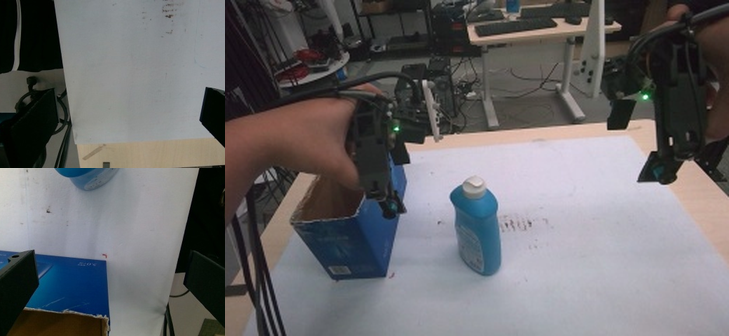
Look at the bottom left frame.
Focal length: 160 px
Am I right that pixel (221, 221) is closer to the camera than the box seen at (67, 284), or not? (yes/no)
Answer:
No.
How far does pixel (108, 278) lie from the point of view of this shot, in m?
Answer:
Roughly 0.322 m.
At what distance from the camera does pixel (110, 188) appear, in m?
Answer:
Roughly 0.275 m.
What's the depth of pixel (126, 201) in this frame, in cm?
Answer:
Roughly 28.3 cm.
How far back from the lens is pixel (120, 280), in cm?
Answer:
Roughly 32.4 cm.
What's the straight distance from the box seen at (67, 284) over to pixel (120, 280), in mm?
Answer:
Roughly 147 mm.
